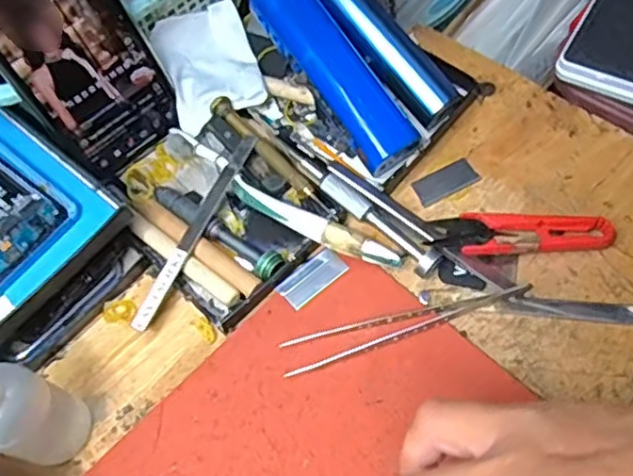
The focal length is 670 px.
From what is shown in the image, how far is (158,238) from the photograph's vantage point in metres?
0.391

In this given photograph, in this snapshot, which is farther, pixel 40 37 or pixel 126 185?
pixel 126 185

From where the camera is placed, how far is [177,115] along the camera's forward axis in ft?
1.403

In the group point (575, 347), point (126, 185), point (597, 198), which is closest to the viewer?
point (575, 347)

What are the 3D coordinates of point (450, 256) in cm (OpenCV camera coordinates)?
(7.4, 1.0, 36.2)

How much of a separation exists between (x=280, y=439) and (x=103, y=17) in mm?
247

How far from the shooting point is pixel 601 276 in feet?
1.158

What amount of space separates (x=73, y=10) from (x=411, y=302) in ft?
0.788

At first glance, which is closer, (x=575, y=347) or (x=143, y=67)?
(x=575, y=347)

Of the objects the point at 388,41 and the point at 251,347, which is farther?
the point at 388,41

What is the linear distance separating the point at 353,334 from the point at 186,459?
0.340ft

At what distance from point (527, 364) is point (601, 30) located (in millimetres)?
244

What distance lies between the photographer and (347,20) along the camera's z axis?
1.320ft

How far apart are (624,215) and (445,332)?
0.126 meters

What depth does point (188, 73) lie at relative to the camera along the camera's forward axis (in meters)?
0.440

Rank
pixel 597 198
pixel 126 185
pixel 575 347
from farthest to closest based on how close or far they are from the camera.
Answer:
pixel 126 185 → pixel 597 198 → pixel 575 347

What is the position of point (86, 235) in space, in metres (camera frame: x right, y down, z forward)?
(-0.125, -0.002, 0.371)

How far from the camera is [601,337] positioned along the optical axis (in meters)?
0.338

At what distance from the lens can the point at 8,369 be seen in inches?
12.16

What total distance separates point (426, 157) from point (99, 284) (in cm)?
20.5

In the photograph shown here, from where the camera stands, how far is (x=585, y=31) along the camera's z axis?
1.420 ft

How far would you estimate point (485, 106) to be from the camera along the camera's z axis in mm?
416

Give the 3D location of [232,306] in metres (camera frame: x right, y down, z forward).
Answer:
(-0.046, 0.038, 0.373)
